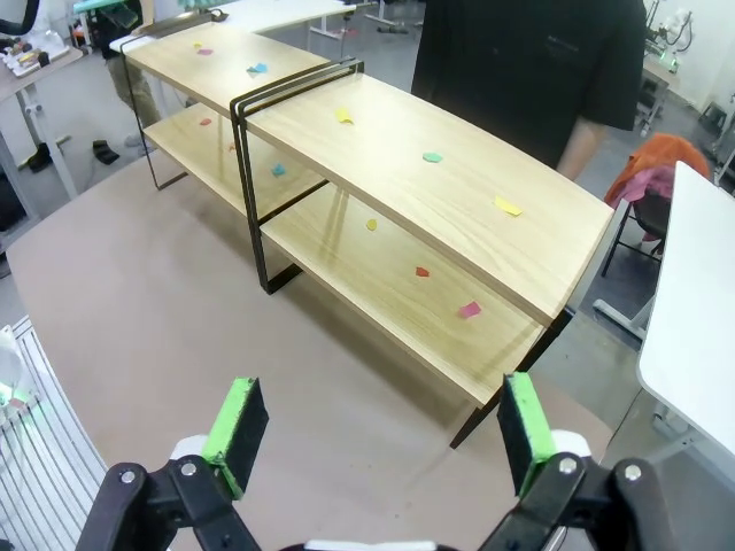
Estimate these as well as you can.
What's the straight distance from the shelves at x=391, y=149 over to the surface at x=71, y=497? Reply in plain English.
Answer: Close to 0.671 metres.
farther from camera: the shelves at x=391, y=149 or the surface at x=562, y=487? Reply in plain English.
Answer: The shelves at x=391, y=149, it's more distant.
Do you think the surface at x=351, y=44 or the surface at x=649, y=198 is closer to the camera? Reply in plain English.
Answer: The surface at x=649, y=198 is nearer the lens.
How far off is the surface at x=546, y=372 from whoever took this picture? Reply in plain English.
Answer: Approximately 1.345 metres.
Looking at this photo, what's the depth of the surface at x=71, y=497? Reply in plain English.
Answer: It's roughly 0.480 metres from the lens.
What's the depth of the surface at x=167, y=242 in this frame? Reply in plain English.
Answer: Somewhere near 0.706 metres.
